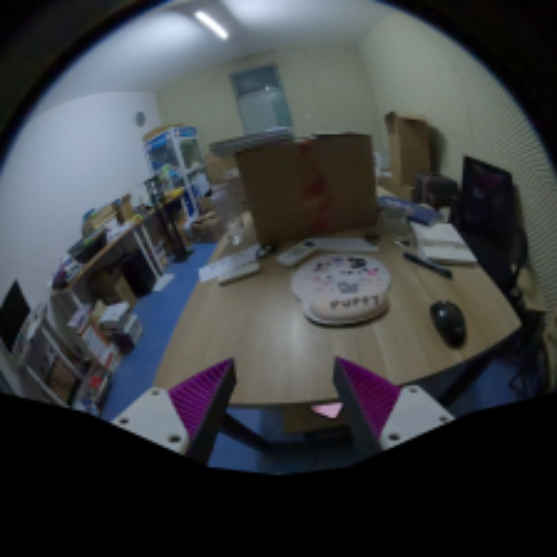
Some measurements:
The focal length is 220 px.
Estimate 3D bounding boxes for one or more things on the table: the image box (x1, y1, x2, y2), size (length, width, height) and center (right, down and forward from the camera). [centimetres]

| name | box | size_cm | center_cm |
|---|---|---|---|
| white puppy mouse pad | [291, 254, 390, 326] | [23.3, 21.7, 2.4] | [13.5, 0.9, 46.6] |

